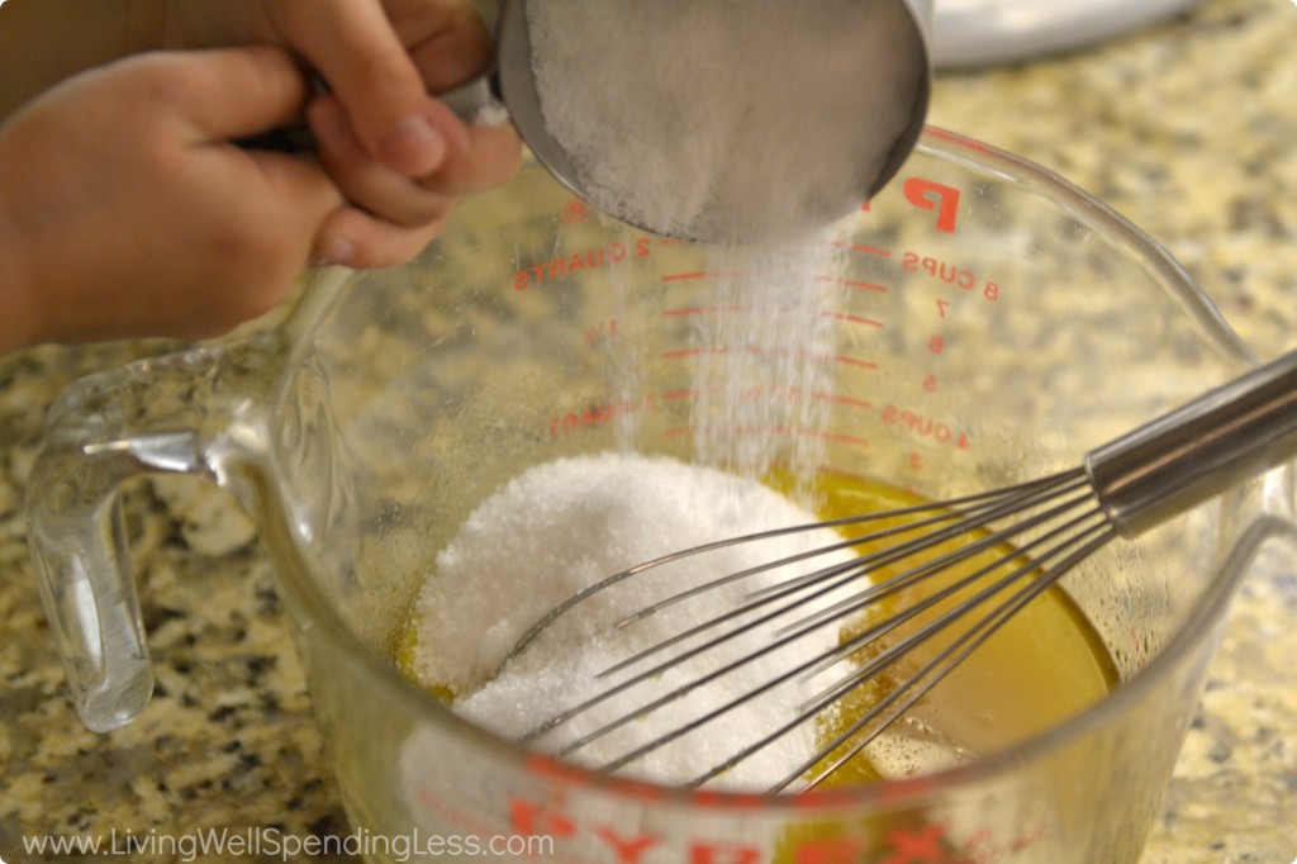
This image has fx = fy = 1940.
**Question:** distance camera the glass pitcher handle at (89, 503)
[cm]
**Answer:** 40.6 cm.

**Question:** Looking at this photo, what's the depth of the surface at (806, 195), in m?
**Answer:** 0.465 m.

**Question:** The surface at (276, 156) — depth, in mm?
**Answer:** 462 mm.

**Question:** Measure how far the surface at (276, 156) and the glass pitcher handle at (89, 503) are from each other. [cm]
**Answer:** 10.2 cm.

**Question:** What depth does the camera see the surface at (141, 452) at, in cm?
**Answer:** 40.7 cm.

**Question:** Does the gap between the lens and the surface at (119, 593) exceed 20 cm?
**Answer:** Yes.

